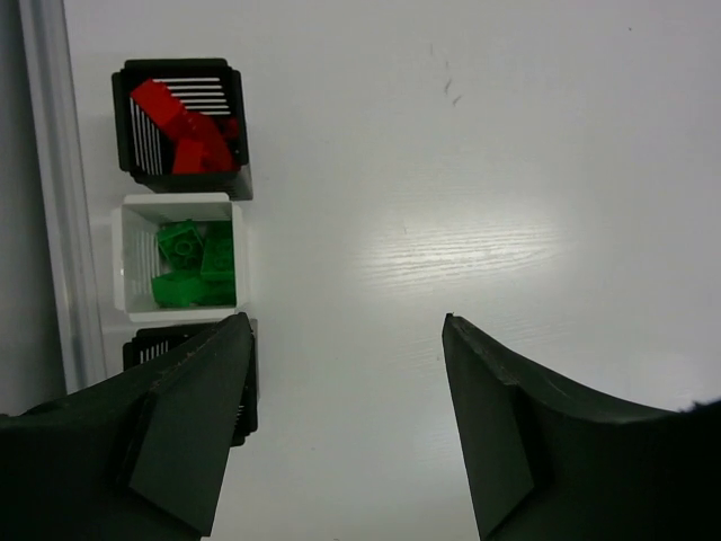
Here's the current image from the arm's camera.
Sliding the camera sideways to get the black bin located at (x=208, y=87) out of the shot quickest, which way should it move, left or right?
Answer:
right
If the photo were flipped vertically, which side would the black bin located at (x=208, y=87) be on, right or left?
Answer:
left
